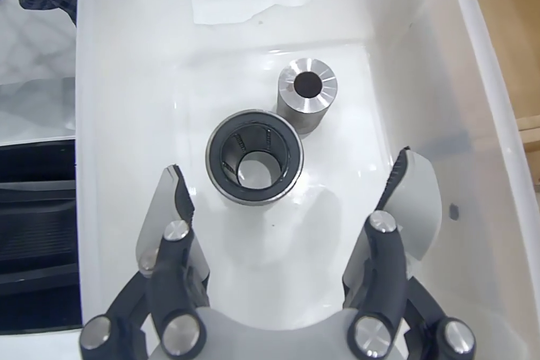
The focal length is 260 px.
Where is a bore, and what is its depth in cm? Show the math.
Pixel: (305, 95)
Endpoints: (293, 84), (322, 84)
Size in pixels = 322 - 293 = 29 px
Real size ≈ 1.8 cm
Distance = focal length · real size / size in pixels = 260 · 1.8 / 29 = 16.1 cm
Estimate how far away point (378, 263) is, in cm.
7.5
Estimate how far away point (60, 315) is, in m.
0.412
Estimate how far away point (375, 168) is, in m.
0.207
